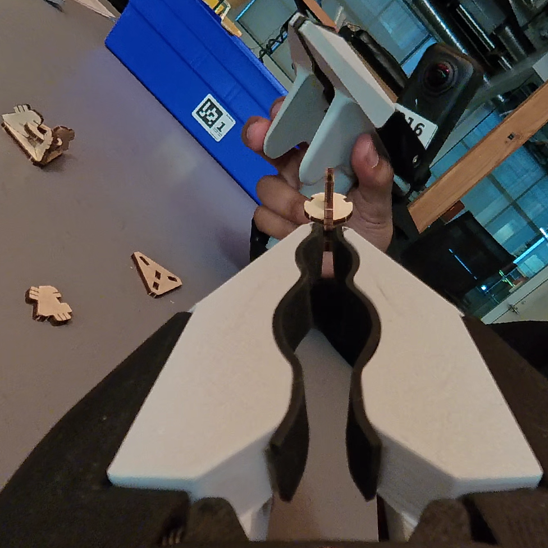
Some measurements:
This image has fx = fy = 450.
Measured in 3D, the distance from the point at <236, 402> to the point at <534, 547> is 1.9 in.
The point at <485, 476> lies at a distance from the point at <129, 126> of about 15.0 in.
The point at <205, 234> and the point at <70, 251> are 5.3 in apart.
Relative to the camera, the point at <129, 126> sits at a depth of 15.1 in.
